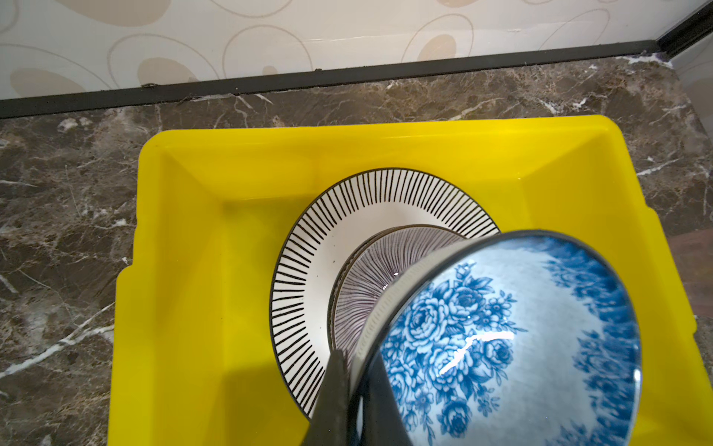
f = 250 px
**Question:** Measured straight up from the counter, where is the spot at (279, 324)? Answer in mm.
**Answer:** Its height is 60 mm.

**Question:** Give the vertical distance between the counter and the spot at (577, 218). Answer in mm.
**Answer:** Its height is 55 mm.

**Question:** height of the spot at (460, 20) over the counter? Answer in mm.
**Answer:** It's 24 mm up.

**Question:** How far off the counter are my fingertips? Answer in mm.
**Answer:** The tips are 153 mm up.

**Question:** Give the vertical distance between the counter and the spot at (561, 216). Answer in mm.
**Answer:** Its height is 39 mm.

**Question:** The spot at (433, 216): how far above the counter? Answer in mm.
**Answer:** It's 43 mm up.

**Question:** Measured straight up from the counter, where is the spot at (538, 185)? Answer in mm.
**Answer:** It's 26 mm up.

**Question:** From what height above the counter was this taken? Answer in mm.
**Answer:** It's 255 mm up.

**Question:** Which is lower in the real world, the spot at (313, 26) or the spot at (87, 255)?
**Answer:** It's the spot at (87, 255).

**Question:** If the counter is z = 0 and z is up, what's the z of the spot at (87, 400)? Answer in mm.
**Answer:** It's 0 mm up.

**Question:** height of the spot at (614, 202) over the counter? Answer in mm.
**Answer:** It's 86 mm up.

